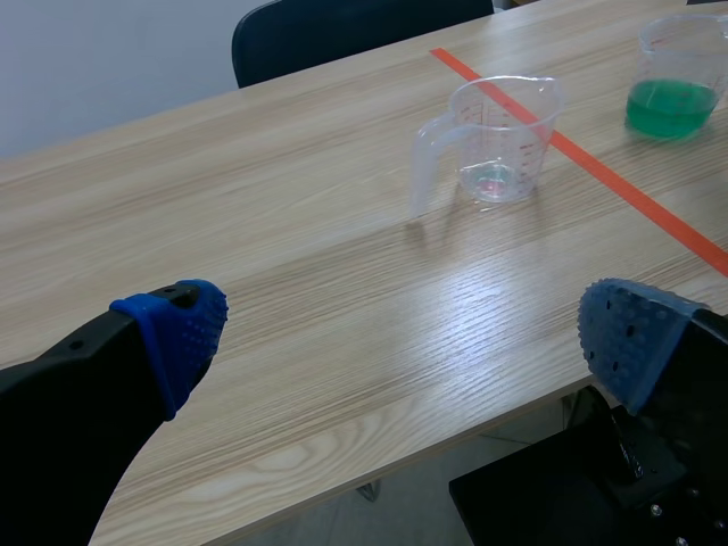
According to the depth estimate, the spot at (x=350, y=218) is 43 centimeters from the camera.
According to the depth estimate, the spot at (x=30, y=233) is 48 centimeters from the camera.
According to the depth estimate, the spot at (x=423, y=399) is 30 centimeters from the camera.
